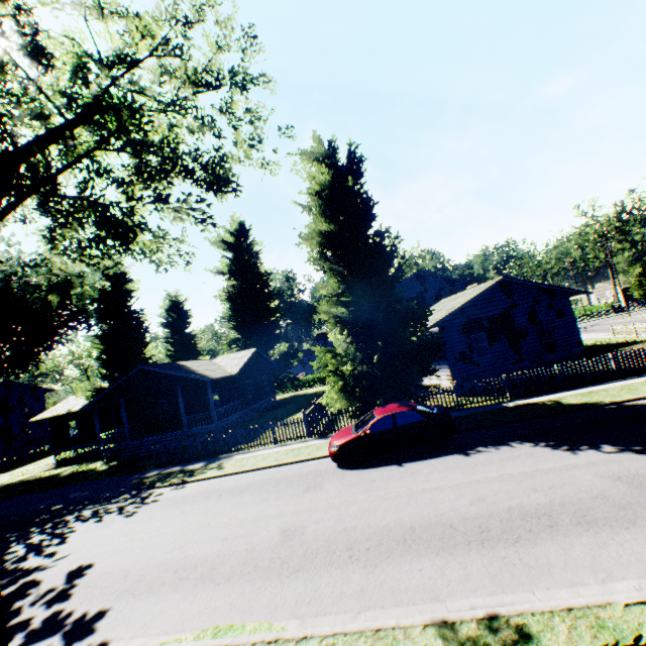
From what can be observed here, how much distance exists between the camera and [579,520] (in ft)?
20.7

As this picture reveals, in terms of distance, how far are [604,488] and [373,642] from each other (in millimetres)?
6163

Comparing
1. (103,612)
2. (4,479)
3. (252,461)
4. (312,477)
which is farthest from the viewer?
(4,479)

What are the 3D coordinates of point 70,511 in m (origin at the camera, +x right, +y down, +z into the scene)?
(-11.27, 8.39, 14.39)

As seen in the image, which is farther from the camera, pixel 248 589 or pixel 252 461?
pixel 252 461

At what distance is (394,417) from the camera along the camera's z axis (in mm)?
12273

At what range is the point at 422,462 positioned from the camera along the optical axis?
10.9 metres

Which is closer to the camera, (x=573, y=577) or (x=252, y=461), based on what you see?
(x=573, y=577)

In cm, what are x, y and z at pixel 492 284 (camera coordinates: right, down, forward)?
(1071, -246, 2045)

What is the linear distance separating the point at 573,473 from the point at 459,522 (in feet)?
11.2

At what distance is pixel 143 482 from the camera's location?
16.0 m

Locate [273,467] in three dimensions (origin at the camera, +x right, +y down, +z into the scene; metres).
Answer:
(-2.19, 6.34, 14.13)

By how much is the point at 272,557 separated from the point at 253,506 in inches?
130

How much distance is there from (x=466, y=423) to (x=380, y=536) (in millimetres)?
8136

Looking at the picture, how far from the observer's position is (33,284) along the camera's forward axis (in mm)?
27062

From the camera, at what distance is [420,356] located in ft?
52.7

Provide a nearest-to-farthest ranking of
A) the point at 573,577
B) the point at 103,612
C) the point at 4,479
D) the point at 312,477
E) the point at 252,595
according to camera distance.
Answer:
1. the point at 573,577
2. the point at 252,595
3. the point at 103,612
4. the point at 312,477
5. the point at 4,479

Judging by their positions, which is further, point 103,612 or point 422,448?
point 422,448

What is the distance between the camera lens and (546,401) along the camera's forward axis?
14.4 metres

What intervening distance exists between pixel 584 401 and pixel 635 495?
7.73m

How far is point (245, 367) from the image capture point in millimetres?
32250

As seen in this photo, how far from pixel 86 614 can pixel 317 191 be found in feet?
57.3

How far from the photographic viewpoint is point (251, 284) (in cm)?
4312
